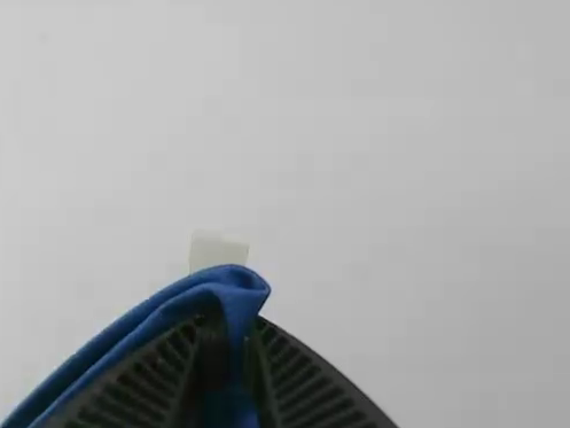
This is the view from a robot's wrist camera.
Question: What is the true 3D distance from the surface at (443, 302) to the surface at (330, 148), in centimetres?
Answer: 20.9 cm.

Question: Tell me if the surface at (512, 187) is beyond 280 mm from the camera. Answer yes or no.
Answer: Yes.

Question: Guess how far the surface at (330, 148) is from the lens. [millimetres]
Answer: 559 mm.

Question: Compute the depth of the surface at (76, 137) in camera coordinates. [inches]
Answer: 21.3 in.

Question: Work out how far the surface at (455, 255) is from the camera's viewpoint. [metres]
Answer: 0.570 m.

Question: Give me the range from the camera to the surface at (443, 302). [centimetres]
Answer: 57.2 cm.

